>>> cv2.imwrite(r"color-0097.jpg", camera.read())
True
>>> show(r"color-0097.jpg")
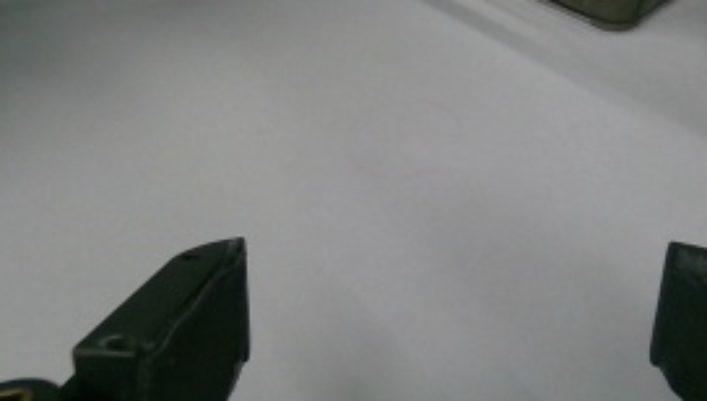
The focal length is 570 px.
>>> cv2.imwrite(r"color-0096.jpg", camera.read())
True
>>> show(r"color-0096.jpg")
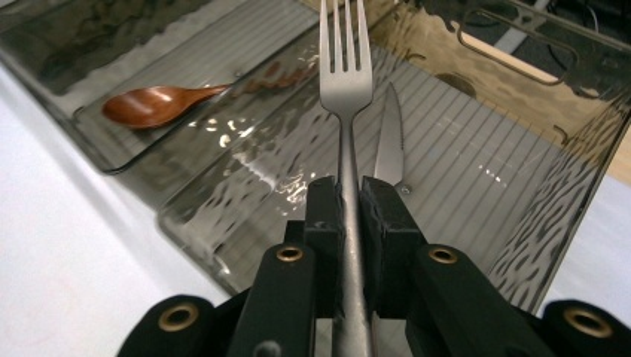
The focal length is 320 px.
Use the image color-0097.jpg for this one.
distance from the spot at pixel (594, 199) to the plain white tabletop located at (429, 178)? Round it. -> A string stretched from the spot at pixel (594, 199) to the plain white tabletop located at (429, 178) would measure 2in.
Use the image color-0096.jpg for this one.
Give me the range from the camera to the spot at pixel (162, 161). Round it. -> The range from the camera to the spot at pixel (162, 161) is 7in.
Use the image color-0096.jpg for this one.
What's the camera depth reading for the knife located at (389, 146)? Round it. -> The depth of the knife located at (389, 146) is 10in.
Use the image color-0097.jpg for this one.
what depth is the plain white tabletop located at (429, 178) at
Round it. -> The plain white tabletop located at (429, 178) is at a depth of 7in.
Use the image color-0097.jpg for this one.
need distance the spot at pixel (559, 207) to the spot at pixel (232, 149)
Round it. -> The vector from the spot at pixel (559, 207) to the spot at pixel (232, 149) has a length of 4in.
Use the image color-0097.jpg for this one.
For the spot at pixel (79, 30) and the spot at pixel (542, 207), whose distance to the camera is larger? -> For the spot at pixel (79, 30) versus the spot at pixel (542, 207), the deeper object is the spot at pixel (79, 30).
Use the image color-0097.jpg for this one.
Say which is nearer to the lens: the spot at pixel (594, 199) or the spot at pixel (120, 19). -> Of the two, the spot at pixel (594, 199) and the spot at pixel (120, 19), the one nearest the camera is the spot at pixel (594, 199).
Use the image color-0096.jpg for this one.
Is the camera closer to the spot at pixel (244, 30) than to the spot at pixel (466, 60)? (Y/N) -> N
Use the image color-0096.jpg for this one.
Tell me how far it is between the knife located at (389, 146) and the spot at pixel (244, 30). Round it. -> Measured in 3D, the distance from the knife located at (389, 146) to the spot at pixel (244, 30) is 7in.
